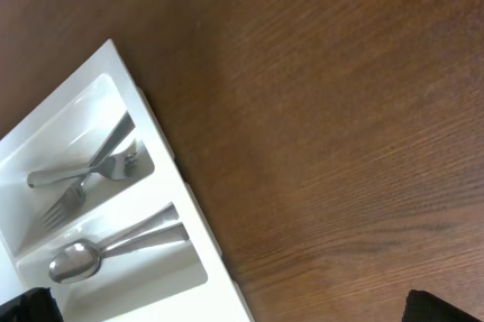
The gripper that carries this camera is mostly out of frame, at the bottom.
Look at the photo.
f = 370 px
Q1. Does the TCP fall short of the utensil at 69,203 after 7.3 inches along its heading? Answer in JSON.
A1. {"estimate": true}

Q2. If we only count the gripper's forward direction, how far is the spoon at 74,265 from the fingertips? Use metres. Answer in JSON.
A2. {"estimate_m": 0.252}

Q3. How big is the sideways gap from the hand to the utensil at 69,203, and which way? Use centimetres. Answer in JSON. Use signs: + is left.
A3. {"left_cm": 18.3}

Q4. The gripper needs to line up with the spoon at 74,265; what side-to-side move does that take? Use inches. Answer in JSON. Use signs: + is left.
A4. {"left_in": 6.7}

